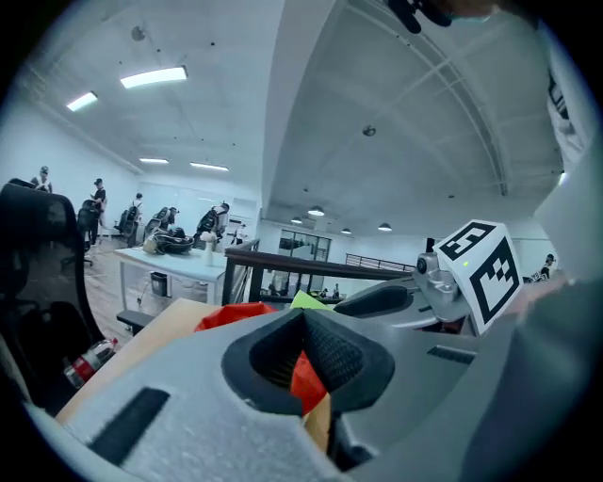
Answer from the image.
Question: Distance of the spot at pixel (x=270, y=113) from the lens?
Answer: approximately 1.01 meters

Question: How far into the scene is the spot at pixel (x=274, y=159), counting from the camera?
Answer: approximately 1.80 meters

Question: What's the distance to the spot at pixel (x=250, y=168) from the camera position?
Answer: approximately 4.46 meters

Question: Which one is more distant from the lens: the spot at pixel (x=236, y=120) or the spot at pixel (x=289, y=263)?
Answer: the spot at pixel (x=236, y=120)

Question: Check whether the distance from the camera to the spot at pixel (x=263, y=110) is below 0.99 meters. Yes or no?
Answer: no

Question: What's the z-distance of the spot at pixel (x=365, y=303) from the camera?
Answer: approximately 0.17 meters

